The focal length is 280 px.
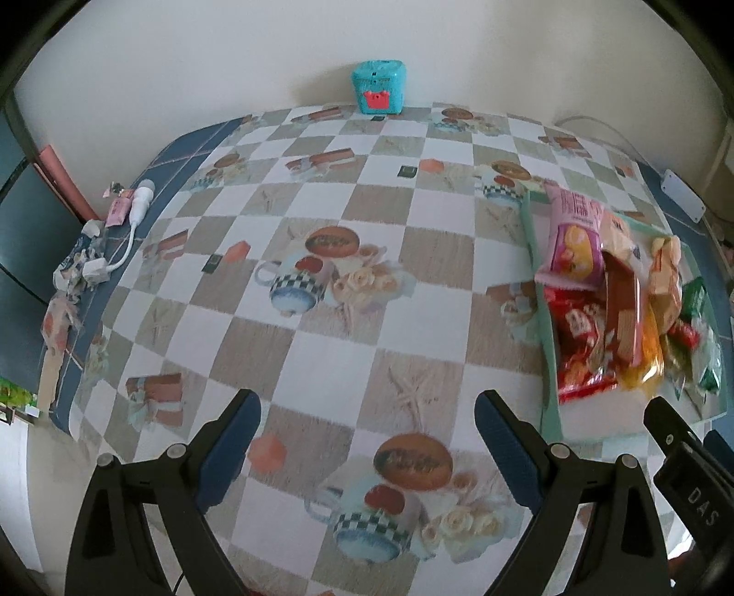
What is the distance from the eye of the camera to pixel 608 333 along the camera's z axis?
5.36 inches

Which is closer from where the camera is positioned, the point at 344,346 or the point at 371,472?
the point at 371,472

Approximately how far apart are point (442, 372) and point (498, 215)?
0.173 metres

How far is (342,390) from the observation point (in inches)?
7.61

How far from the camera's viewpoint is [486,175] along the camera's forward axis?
279mm

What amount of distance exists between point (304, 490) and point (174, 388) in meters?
0.149

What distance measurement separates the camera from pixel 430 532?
140 millimetres

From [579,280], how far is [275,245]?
26.8 cm

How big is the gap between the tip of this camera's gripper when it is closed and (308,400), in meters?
0.078

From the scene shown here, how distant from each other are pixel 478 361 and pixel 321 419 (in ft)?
0.389

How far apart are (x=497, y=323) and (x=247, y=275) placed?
8.86 inches

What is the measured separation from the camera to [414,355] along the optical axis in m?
0.199

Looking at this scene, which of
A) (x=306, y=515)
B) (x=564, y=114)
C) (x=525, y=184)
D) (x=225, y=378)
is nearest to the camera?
(x=306, y=515)

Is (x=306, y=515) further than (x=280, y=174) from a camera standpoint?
No

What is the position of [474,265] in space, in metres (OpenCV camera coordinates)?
(0.093, -0.043, 0.227)

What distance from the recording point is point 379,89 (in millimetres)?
330

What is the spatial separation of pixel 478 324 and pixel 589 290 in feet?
0.302

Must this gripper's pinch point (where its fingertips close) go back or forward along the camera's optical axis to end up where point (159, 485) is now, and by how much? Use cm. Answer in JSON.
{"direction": "back", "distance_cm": 8.1}

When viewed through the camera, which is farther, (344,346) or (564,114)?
(564,114)

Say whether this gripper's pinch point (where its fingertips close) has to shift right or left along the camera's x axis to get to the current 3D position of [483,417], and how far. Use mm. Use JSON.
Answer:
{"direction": "right", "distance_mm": 47}

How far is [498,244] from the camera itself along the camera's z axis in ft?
0.770

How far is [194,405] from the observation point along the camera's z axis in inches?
7.79

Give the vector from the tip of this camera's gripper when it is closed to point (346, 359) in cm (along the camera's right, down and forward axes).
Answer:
(-1.4, -0.3, 7.3)

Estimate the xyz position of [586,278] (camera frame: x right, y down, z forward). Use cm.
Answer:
(15.8, -2.6, 15.5)

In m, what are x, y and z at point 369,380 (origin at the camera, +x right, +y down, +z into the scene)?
(0.003, 0.046, 0.195)

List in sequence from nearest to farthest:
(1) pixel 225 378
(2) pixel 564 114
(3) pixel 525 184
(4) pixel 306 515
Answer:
(4) pixel 306 515 < (1) pixel 225 378 < (3) pixel 525 184 < (2) pixel 564 114

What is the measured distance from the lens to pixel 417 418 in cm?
17.9
